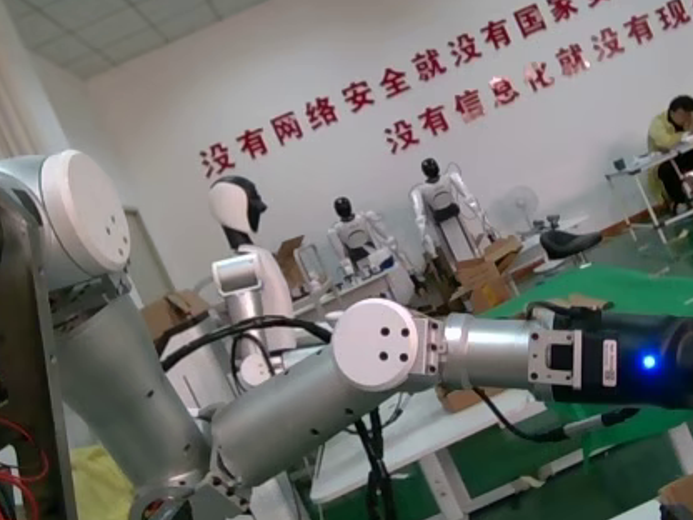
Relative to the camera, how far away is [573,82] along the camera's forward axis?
574.6 cm

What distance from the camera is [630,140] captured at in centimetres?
569.9

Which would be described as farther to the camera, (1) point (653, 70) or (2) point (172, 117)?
(2) point (172, 117)

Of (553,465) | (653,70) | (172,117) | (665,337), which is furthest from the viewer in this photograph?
(172,117)

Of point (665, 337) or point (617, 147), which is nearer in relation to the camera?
point (665, 337)

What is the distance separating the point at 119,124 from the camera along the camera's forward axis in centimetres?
624.6

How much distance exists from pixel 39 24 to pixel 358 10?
2668 mm

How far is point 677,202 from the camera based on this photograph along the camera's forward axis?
17.467ft

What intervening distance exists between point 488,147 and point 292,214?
190.4 centimetres

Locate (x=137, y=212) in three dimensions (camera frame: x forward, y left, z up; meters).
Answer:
(6.151, 1.926, 0.442)

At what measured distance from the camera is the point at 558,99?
576.7 cm

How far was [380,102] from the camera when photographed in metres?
5.961

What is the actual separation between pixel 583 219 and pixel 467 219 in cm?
97.2

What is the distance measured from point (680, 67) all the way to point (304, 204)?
362.6 cm

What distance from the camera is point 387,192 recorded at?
598.1cm

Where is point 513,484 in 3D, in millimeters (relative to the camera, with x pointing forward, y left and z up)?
(2837, -733, -979)

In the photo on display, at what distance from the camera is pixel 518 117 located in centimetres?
581.4

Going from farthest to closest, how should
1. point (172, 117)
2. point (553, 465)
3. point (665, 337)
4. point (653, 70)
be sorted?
1. point (172, 117)
2. point (653, 70)
3. point (553, 465)
4. point (665, 337)

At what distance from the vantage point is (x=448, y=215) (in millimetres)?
5662

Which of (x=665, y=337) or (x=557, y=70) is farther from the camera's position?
(x=557, y=70)

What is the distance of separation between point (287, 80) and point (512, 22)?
212.8 centimetres

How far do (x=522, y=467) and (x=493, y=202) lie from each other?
3.235 metres

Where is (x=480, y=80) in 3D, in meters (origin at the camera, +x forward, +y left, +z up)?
(5.843, -1.224, 1.631)
